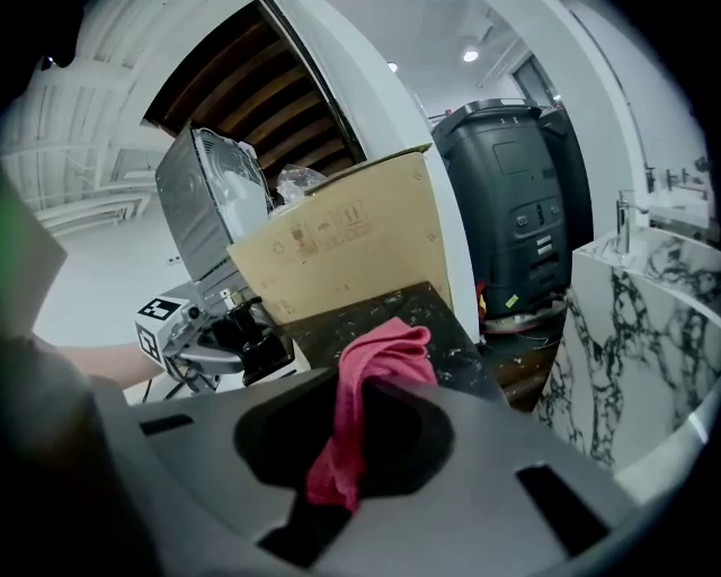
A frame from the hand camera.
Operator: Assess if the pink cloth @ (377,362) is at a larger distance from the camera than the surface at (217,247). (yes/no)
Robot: No
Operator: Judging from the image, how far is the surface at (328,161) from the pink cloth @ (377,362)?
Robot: 227.8 cm
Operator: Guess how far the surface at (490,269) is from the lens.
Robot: 62.5 cm
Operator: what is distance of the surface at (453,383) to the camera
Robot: 13.5 cm
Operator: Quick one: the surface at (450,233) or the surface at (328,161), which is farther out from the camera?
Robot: The surface at (328,161)
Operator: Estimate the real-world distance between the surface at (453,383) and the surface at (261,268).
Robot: 44.5 cm
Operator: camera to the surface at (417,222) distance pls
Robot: 31.2 cm
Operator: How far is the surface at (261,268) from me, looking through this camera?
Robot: 40.5 cm
